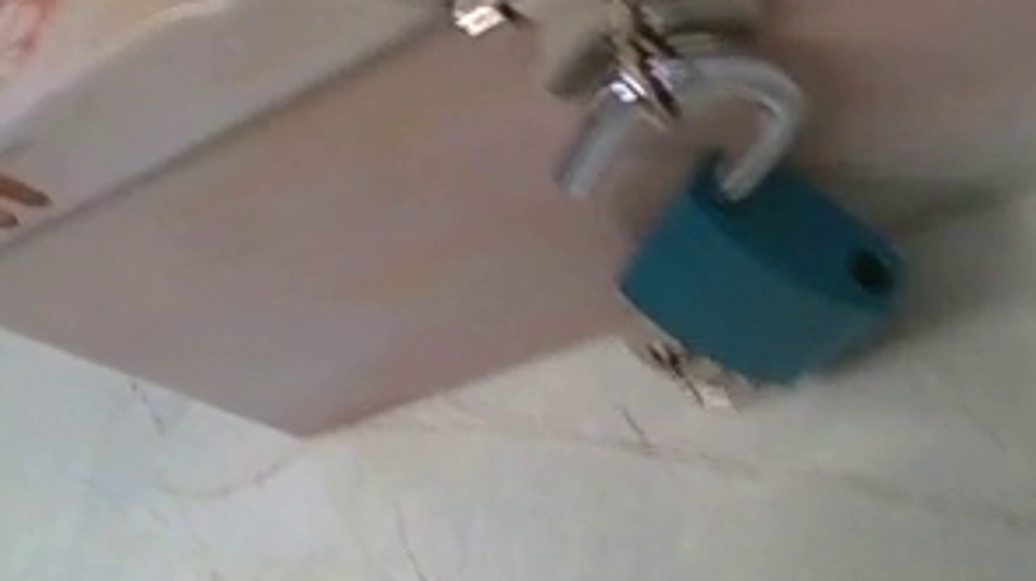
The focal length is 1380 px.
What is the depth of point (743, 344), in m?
0.15
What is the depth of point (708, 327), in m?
0.15
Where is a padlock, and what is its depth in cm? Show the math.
Position in the image: (768, 281)
Opposite edges: (708, 360), (829, 197)
Apparent size = √((829 - 708)² + (360 - 197)²) = 203 px
Actual size ≈ 2.2 cm
Depth = focal length × actual size / apparent size = 1380 × 2.2 / 203 = 15.0 cm
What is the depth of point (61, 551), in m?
0.26
